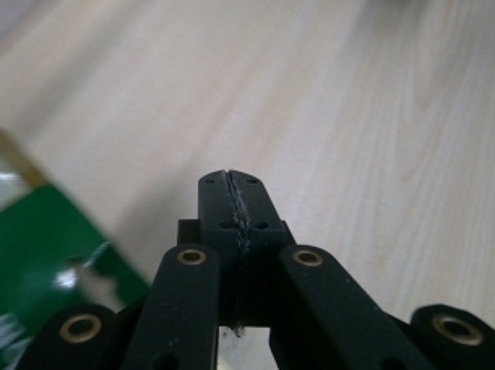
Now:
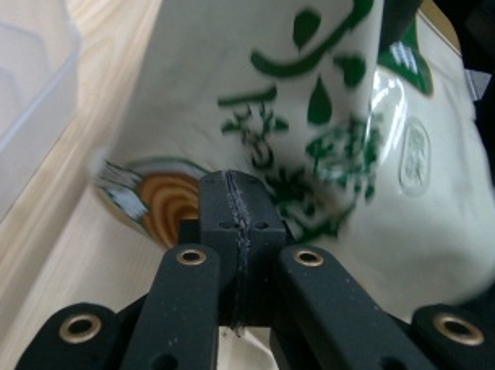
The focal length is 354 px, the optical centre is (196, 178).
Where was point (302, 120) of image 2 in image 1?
out of view
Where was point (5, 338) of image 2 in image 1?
[104, 59]
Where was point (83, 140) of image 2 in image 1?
out of view
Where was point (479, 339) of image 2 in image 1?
on the gripper
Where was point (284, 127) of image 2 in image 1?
out of view
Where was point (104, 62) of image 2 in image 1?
out of view
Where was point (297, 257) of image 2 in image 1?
on the gripper
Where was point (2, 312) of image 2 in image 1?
[102, 35]
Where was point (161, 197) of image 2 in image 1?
out of view
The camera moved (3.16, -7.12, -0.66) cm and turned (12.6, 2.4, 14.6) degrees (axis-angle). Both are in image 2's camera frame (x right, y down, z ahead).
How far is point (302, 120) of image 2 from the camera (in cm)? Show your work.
Match in image 1: out of view, so can't triangulate
Depth by eye ≈ 9.1 cm
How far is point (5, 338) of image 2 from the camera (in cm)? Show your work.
Match in image 1: (104, 59)
Lens distortion: small
With the camera's turn undone = (104, 59) rotated by (-12.6, -2.4, -14.6) degrees = (75, 167)
Disparity in y = 167 - 338 = -171 px
Pixels from centre = 167 - 178 = -11 px
Depth = (focal length * move down - pixels from centre * move ahead) / disparity = (354 * (-7.12) - (-11) * (-0.66)) / (-171) = (-2520.48 - 7.26) / (-171) = -2527.74 / (-171) = 14.8 cm
